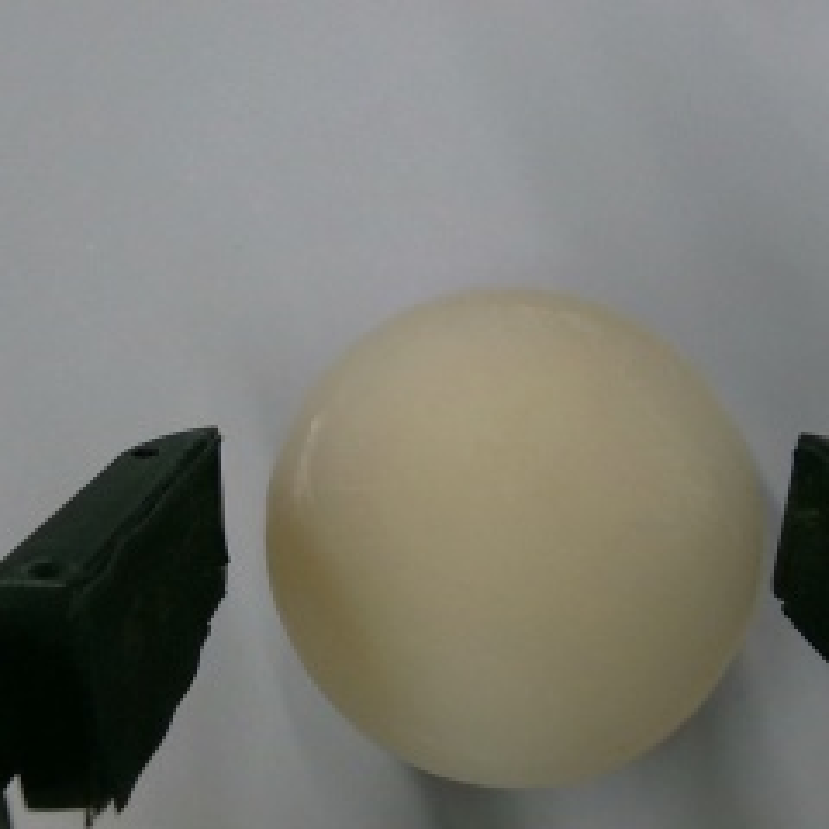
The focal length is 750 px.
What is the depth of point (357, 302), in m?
0.134
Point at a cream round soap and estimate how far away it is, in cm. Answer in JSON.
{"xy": [516, 509], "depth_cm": 9.6}
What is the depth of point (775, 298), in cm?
12.8
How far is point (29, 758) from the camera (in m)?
0.065
